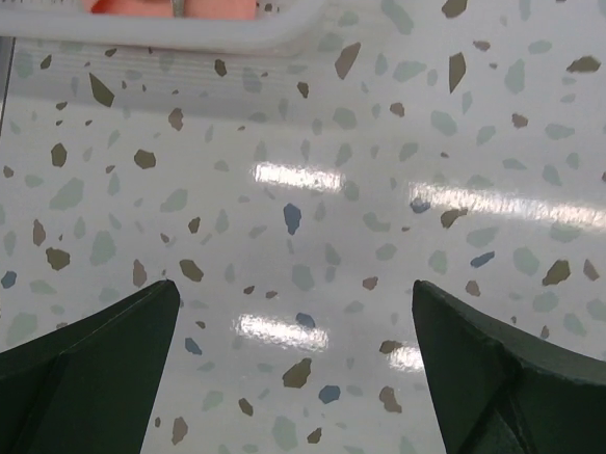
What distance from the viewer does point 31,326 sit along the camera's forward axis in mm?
328

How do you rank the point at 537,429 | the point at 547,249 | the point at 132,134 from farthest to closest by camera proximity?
the point at 132,134, the point at 547,249, the point at 537,429

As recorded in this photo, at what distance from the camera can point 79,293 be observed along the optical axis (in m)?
0.320

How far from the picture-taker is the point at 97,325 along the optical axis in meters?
0.101

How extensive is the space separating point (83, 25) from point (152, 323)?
16.5 cm

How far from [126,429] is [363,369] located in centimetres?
19.3

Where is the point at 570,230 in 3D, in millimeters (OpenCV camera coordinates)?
(170, 2, 250)

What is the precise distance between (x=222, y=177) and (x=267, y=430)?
0.184 m

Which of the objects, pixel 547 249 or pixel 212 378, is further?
pixel 212 378

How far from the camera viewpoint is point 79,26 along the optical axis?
0.205 metres

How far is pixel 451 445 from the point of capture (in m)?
0.107

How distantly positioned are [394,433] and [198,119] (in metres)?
0.261

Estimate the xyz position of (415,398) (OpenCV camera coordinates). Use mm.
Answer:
(75, 114, 267)

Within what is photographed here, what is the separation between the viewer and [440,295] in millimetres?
122

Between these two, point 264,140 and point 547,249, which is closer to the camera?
point 547,249

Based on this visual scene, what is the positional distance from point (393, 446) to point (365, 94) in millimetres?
240

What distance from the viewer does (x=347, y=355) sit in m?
0.277

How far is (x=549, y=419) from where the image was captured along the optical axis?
0.063m

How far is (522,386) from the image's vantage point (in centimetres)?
7.1

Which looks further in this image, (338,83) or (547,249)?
(338,83)

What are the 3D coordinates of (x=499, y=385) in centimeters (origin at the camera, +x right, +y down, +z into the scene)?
(3.9, 3.2, 8.0)

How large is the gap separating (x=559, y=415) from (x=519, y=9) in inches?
11.08

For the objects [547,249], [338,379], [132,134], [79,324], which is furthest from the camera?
[132,134]
